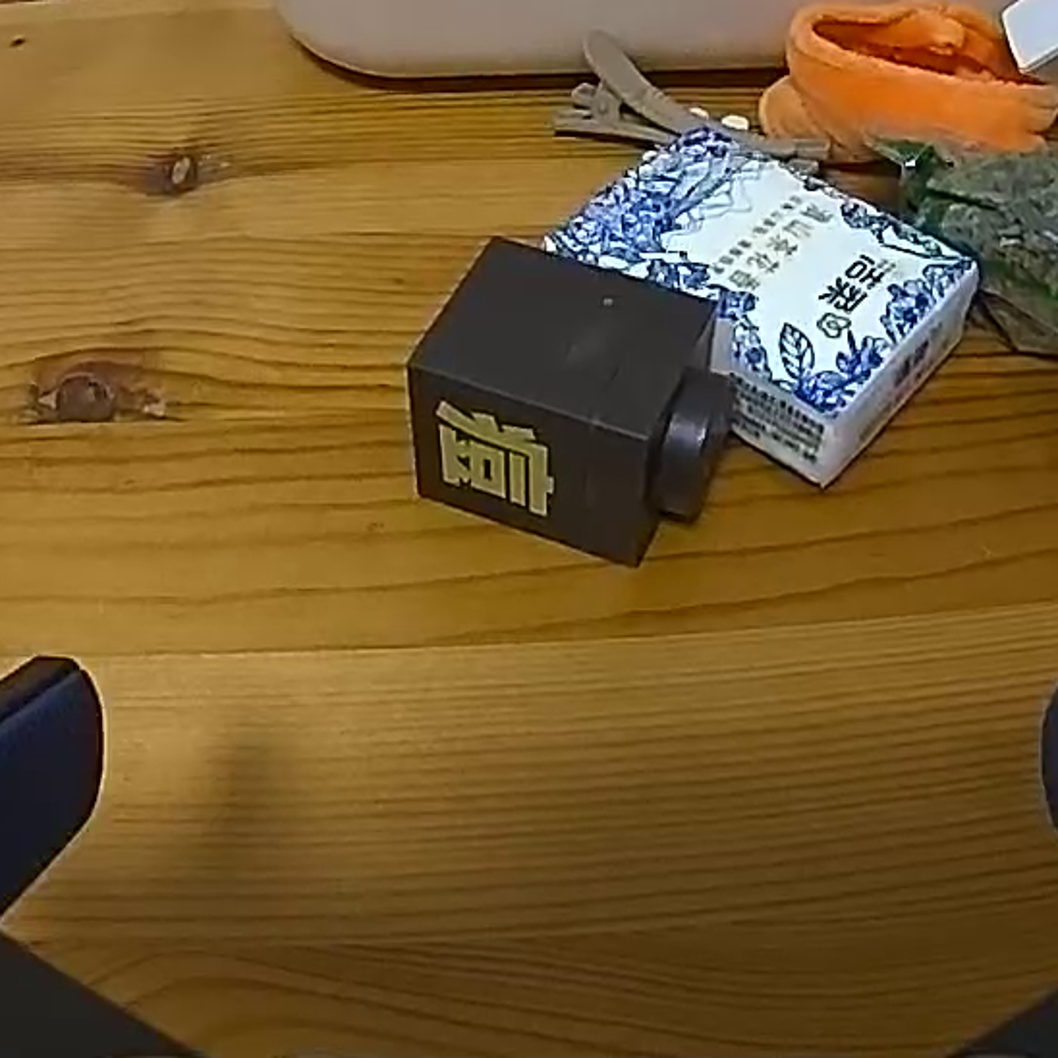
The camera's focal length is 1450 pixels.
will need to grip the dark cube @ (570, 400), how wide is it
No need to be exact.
approx. 48 millimetres
